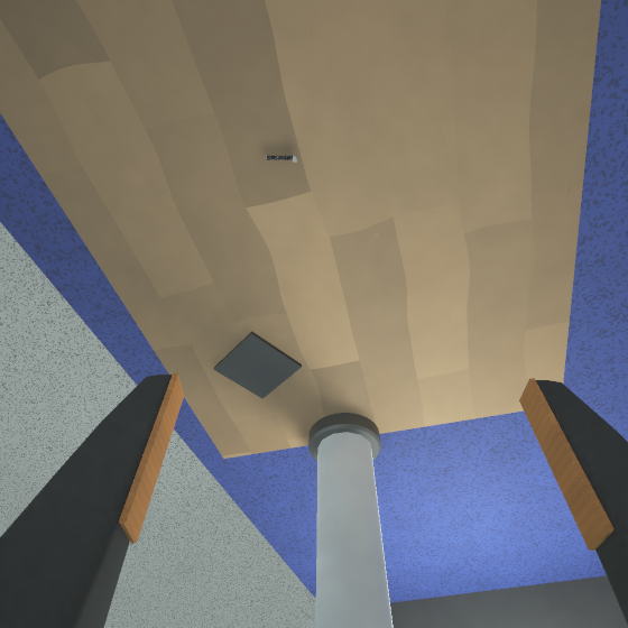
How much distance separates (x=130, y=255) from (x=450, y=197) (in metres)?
0.29

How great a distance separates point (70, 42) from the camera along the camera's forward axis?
0.975 feet

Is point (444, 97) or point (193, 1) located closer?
point (193, 1)

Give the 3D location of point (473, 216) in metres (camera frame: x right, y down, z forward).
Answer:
(0.138, -0.083, 0.370)

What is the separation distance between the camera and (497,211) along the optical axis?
14.42 inches

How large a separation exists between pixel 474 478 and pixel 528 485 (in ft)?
0.26

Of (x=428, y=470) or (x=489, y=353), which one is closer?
(x=489, y=353)

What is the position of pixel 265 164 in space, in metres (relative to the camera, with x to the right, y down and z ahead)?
(-0.039, -0.120, 0.345)

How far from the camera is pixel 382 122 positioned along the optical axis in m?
0.33

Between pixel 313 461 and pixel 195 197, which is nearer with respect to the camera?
pixel 195 197

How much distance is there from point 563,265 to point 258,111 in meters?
0.30

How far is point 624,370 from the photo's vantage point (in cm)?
47.4

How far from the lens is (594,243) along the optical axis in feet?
1.26

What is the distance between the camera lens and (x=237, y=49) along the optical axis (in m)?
0.30

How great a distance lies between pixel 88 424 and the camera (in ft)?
5.30

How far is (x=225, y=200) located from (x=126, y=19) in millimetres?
136

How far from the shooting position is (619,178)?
1.145 ft
